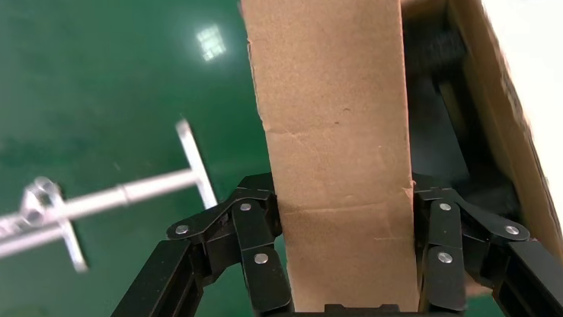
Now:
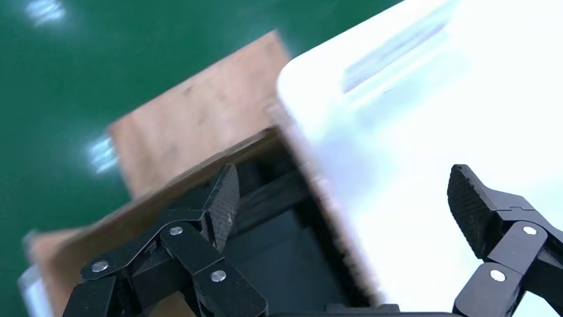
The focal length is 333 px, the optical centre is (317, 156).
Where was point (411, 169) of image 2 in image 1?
[554, 51]
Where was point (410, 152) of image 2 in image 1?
[557, 33]
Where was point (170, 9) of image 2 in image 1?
out of view
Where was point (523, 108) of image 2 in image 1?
out of view
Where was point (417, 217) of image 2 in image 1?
[548, 99]
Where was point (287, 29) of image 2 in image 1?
out of view
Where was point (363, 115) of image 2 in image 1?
out of view
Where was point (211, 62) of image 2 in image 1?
out of view
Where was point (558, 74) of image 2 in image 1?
out of view
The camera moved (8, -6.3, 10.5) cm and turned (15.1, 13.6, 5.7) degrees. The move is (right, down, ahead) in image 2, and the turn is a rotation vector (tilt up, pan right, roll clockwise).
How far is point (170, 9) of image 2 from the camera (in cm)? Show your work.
Same point in image 1: out of view, so can't triangulate
Depth by eye ≈ 50.9 cm
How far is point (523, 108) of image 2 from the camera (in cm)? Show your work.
Same point in image 1: out of view, so can't triangulate
Depth by eye ≈ 47.8 cm
